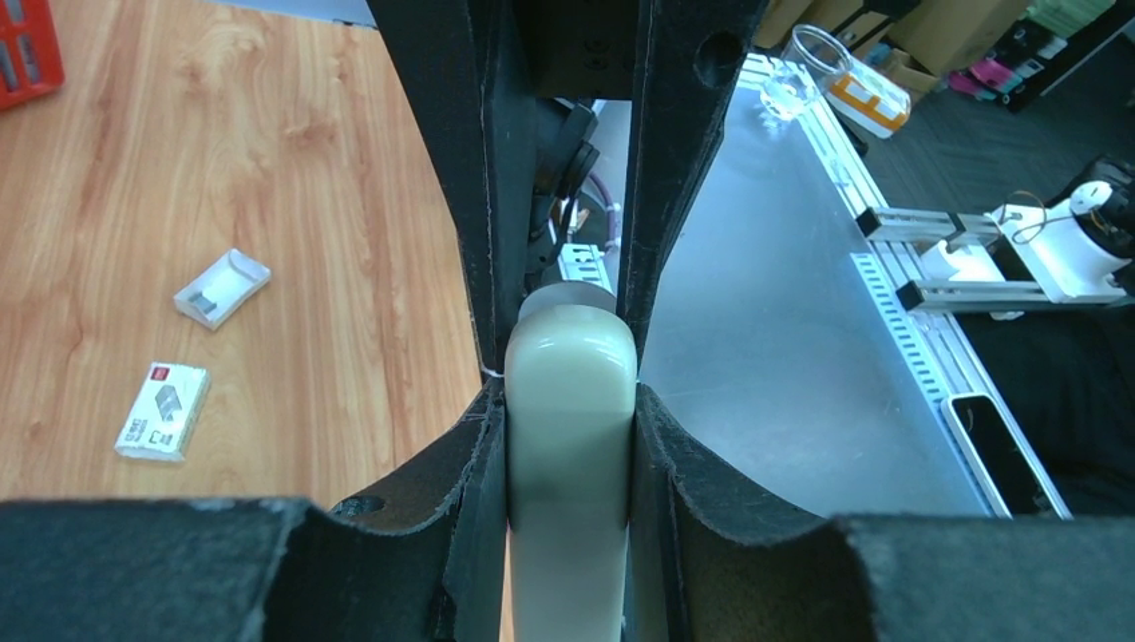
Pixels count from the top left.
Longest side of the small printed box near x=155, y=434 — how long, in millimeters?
around 56mm
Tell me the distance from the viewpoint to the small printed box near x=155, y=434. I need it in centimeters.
Around 32.7cm.
